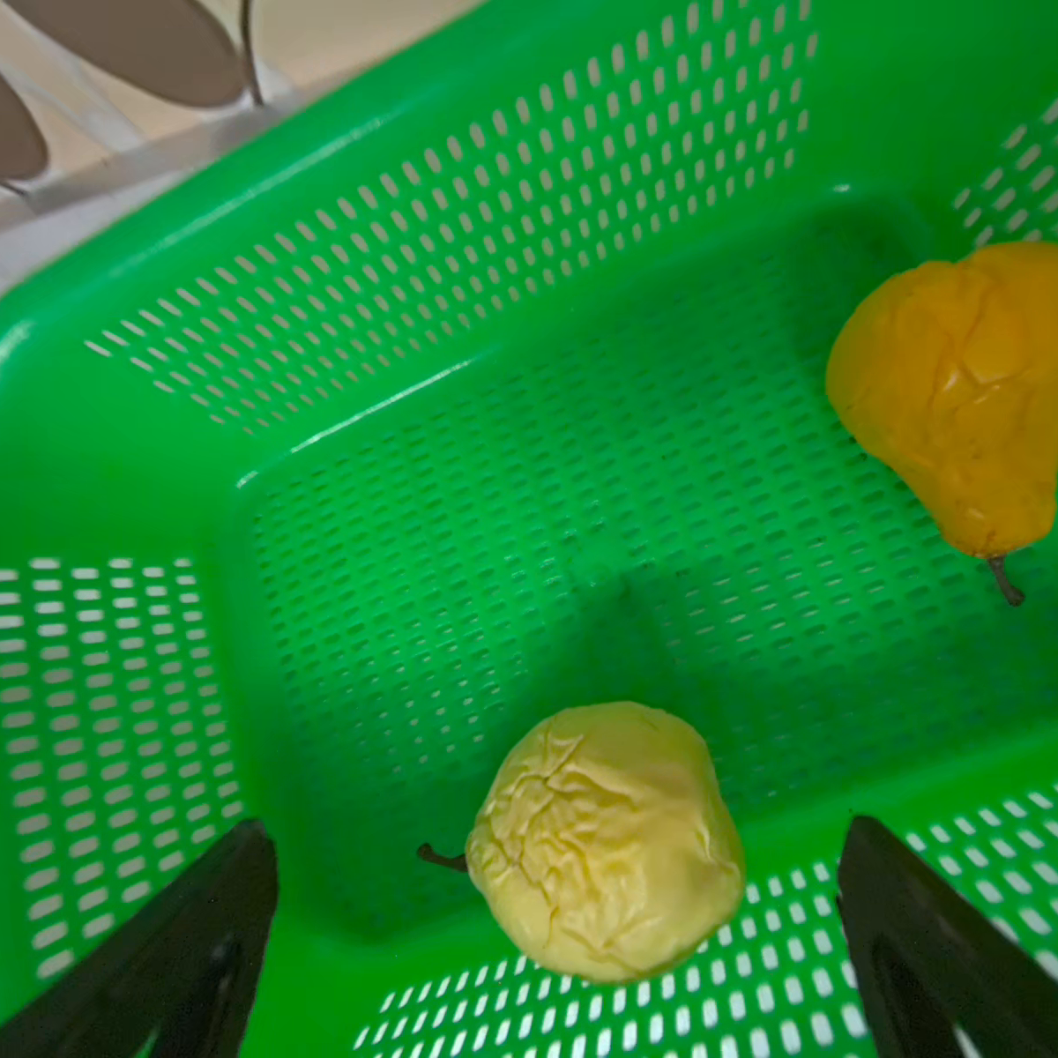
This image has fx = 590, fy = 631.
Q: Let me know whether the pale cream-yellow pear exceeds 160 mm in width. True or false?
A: false
